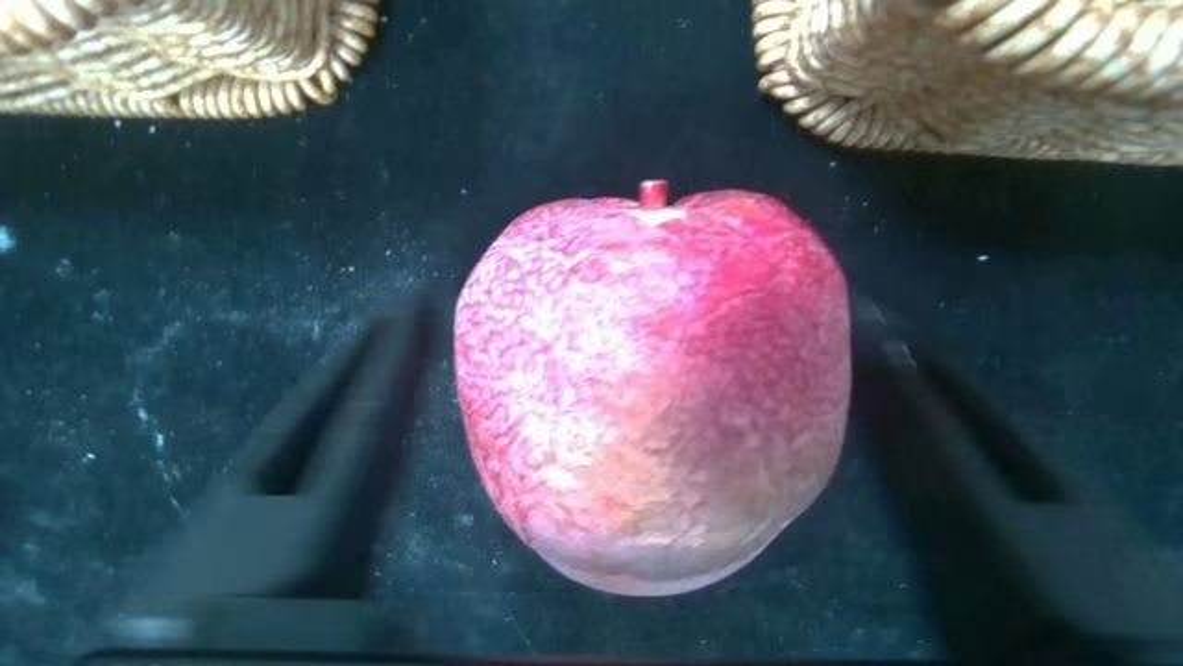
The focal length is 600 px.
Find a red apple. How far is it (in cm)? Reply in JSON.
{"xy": [655, 313], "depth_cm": 8.0}
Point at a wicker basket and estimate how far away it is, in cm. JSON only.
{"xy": [1037, 80], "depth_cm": 6.4}
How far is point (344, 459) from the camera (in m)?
0.090
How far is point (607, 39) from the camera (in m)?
0.124
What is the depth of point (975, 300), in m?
0.132
